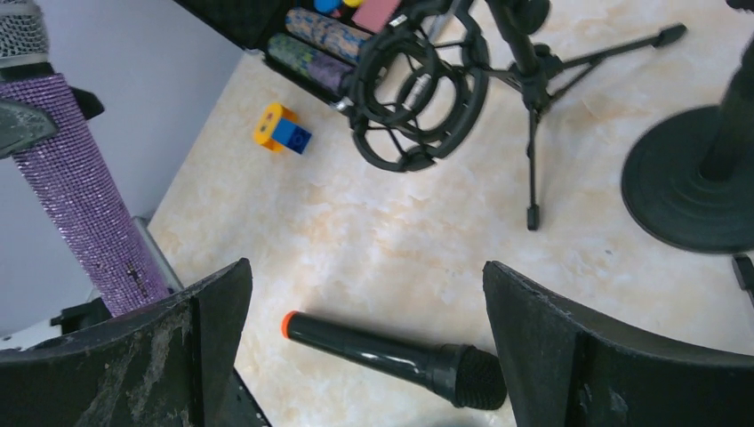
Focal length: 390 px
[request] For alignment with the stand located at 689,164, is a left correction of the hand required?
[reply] No.
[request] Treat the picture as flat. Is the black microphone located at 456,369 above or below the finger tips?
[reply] Below.
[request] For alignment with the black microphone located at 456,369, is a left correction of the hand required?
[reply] No.
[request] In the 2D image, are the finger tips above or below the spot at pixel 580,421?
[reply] Above.
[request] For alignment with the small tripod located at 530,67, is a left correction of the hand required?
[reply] No.
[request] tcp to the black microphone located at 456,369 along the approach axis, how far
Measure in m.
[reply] ~0.020 metres.
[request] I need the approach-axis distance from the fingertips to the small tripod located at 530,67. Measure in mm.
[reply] ~188 millimetres.
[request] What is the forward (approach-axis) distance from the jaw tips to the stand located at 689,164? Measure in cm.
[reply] ~12.5 centimetres.
